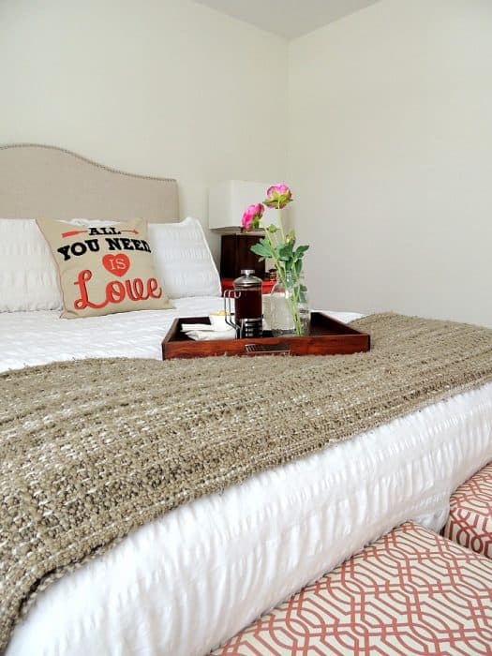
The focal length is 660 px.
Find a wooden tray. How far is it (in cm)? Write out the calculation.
Location: (267, 344)
Opposite edges: (162, 344), (368, 338)
Size in pixels = sqrt((368 - 162)**2 + (344 - 338)**2) = 206 px
Physical size ~ 48.0 cm
Depth = focal length * physical size / size in pixels = 660 * 48.0 / 206 = 153.8 cm
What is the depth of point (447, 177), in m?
3.023
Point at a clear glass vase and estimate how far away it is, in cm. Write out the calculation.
Location: (289, 306)
Opposite edges: (289, 273), (289, 335)
Size in pixels = 335 - 273 = 62 px
Physical size ~ 15.7 cm
Depth = focal length * physical size / size in pixels = 660 * 15.7 / 62 = 167.1 cm
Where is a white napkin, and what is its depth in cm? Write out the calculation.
Location: (207, 332)
Opposite edges: (181, 329), (235, 335)
Size in pixels = sqrt((235 - 181)**2 + (335 - 329)**2) = 54 px
Physical size ~ 13.2 cm
Depth = focal length * physical size / size in pixels = 660 * 13.2 / 54 = 161.3 cm
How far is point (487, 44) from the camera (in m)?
2.831
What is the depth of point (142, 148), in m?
3.080
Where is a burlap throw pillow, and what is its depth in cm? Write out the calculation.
Location: (104, 268)
Opposite edges: (37, 222), (172, 305)
Size in pixels = sqrt((172 - 37)**2 + (305 - 222)**2) = 158 px
Physical size ~ 52.1 cm
Depth = focal length * physical size / size in pixels = 660 * 52.1 / 158 = 217.6 cm
